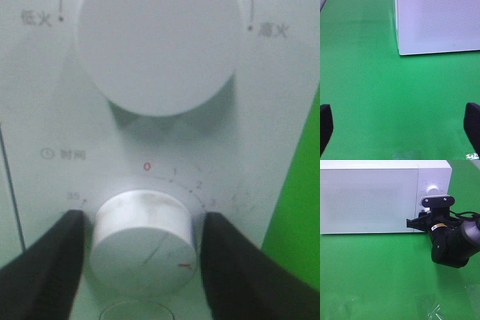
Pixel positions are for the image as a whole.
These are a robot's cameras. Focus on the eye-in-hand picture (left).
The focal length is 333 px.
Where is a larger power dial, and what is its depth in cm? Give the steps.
Pixel: (159, 54)
Edges: (78, 58), (235, 58)
Apparent span = 235 - 78 = 157 px
True span ≈ 3.5 cm
Depth = focal length × true span / apparent span = 333 × 3.5 / 157 = 7.4 cm
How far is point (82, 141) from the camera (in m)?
0.10
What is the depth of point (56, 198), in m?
0.11
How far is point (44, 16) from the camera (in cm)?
8.4
